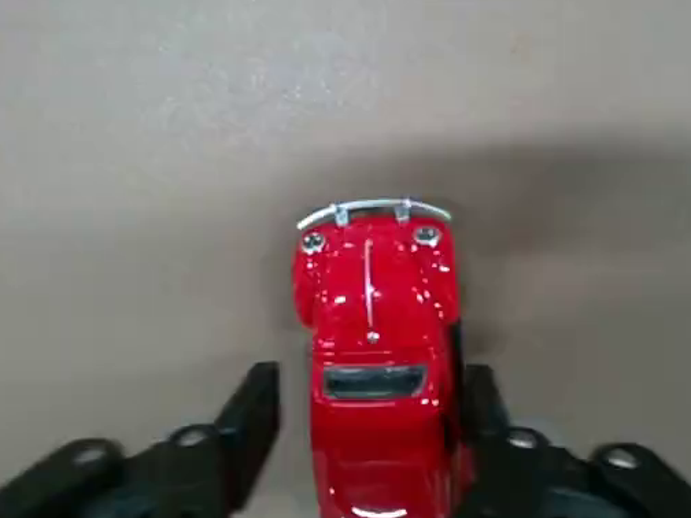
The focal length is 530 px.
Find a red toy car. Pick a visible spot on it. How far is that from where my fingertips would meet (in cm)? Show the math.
Where the fingertips would meet: at (374, 387), depth: about 15.6 cm
Red toy car: at (374, 262), depth: about 13.5 cm
Forward = object depth - fingertip depth = 13.5 - 15.6 = -2.1 cm
Right of the fingertips: about 0.1 cm
Down from the fingertips: about -3.9 cm
Straight-line distance = sqrt(forward^2 + right^2 + down^2) = sqrt((-2.1)^2 + 0.1^2 + (-3.9)^2) = 4.4 cm
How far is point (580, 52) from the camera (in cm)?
14.1
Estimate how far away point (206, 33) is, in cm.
14.8
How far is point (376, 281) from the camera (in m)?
0.133
